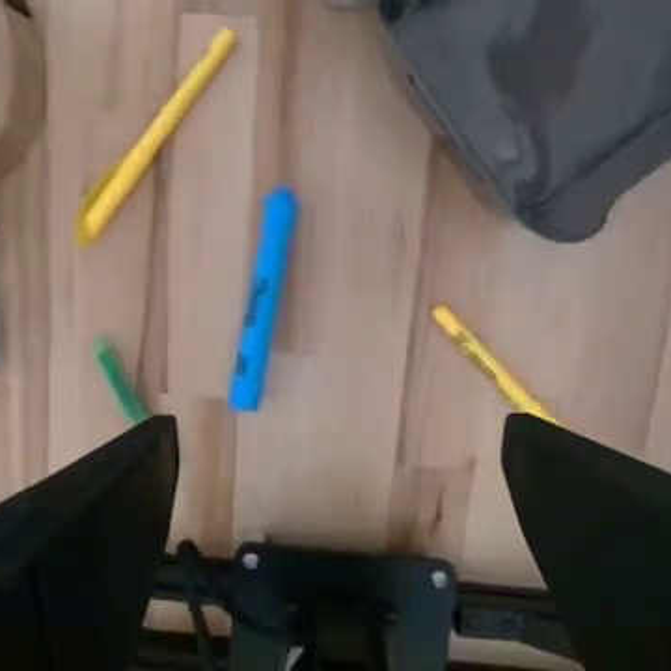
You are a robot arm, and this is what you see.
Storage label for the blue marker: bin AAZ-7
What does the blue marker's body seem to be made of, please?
It seems to be made of plastic.
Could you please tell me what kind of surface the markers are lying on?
A light wooden surface
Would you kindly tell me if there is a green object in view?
Yes, there is a green object on the left side, partly hidden by the gripper.
Robot, how far forward along the tool axis is the blue marker seen at (263, 295) from your fingertips? Report lengths in mm. Reply in plain English.
215 mm more.
What left-right shift would put the TCP in line with the blue marker seen at (263, 295)? Report lengths in mm. Reply in plain English.
For the blue marker seen at (263, 295): 26 mm to the left.
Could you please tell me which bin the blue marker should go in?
Bin AAZ-7
